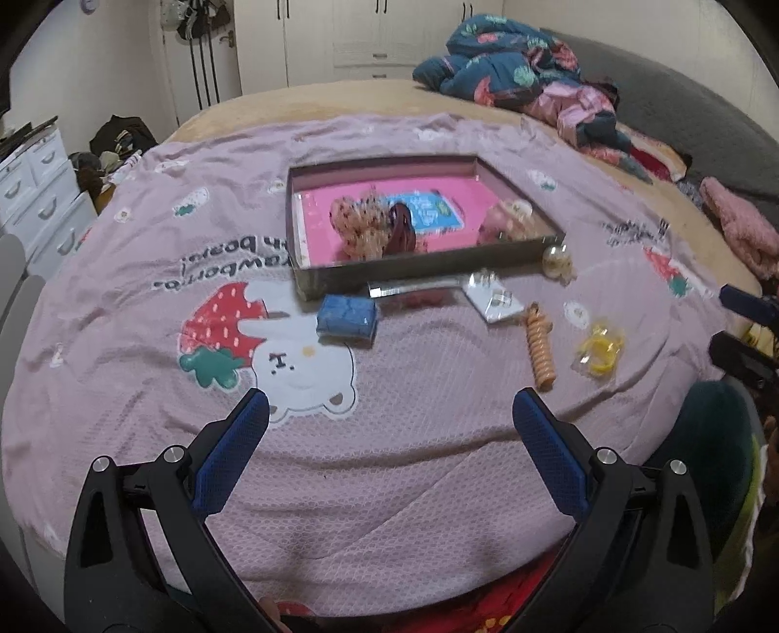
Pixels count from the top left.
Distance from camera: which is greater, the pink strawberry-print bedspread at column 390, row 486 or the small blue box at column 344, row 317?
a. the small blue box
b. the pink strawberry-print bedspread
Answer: a
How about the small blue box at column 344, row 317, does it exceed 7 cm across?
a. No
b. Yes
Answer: a
